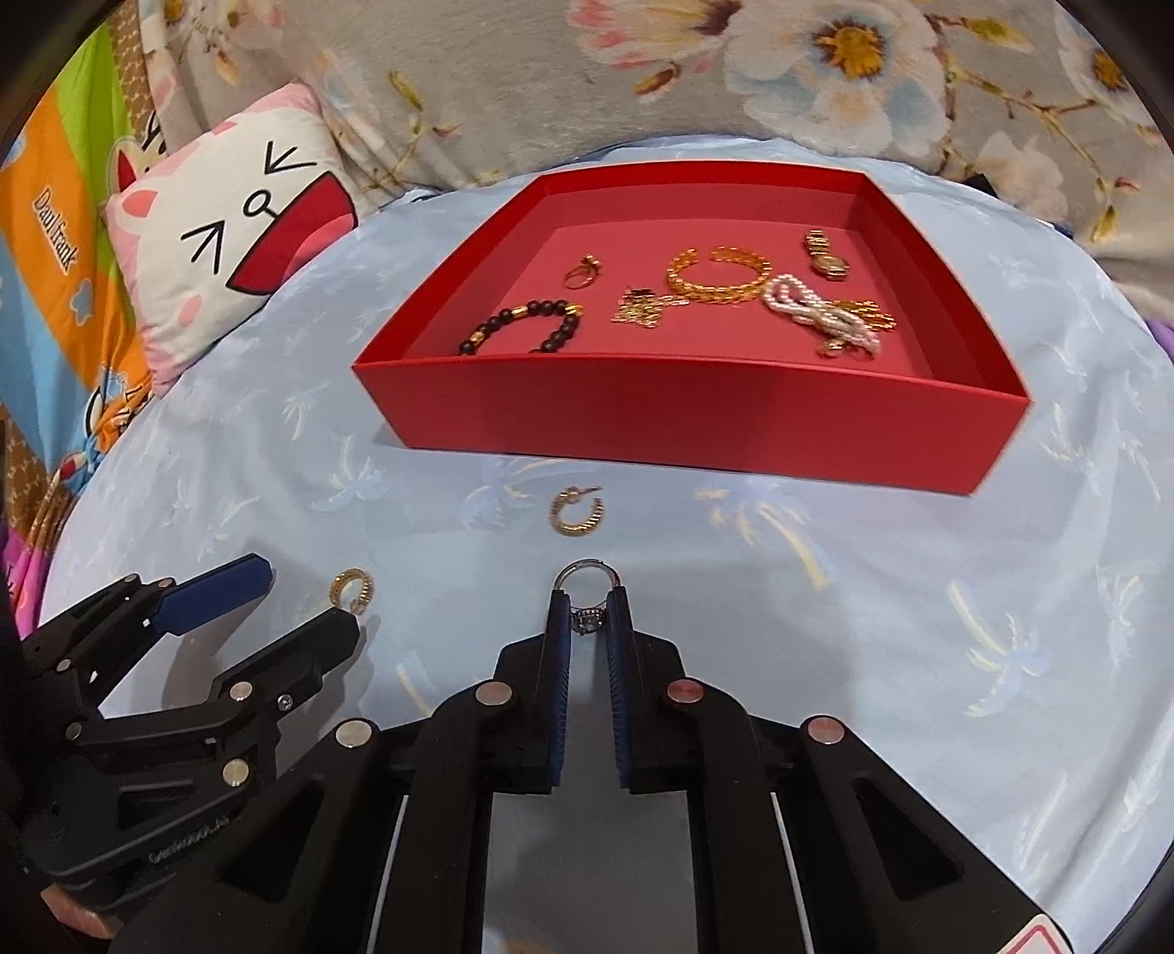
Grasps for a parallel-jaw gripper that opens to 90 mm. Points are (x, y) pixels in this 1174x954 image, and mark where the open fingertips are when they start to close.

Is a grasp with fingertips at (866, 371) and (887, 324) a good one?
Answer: No

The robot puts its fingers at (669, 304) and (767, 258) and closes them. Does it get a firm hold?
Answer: Yes

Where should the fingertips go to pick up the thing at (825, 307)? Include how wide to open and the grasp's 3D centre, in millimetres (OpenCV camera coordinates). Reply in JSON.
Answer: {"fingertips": [[754, 329], [814, 287]], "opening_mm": 62, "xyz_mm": [100, -95, 202]}

